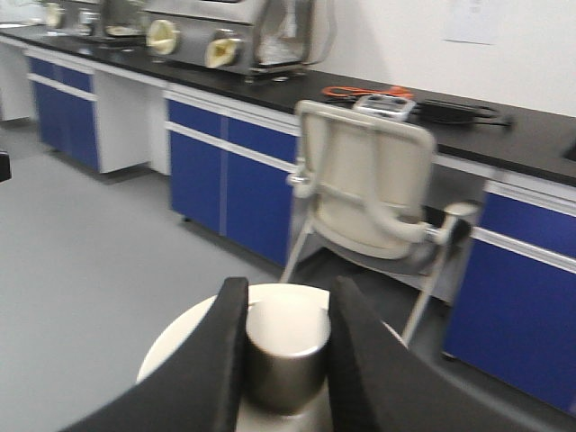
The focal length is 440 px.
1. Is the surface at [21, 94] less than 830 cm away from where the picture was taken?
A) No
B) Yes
B
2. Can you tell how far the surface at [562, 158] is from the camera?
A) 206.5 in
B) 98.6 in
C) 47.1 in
C
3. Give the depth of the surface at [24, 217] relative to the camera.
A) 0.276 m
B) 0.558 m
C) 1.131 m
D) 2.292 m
D
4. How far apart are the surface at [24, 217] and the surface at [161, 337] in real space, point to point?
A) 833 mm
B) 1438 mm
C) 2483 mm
C
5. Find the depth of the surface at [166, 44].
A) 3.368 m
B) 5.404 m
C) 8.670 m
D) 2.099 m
D
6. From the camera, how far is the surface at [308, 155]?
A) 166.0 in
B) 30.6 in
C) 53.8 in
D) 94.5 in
C
